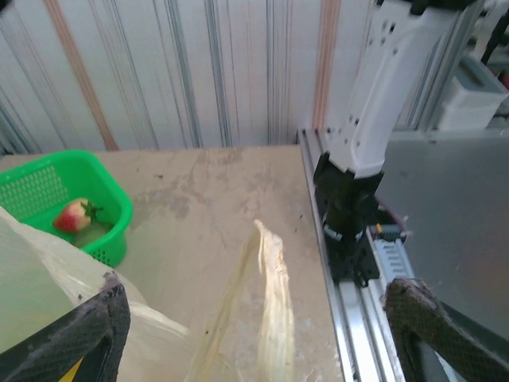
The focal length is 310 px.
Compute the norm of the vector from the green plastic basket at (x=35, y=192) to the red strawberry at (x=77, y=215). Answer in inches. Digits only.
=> 4.6
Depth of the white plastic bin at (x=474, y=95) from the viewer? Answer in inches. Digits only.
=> 26.1
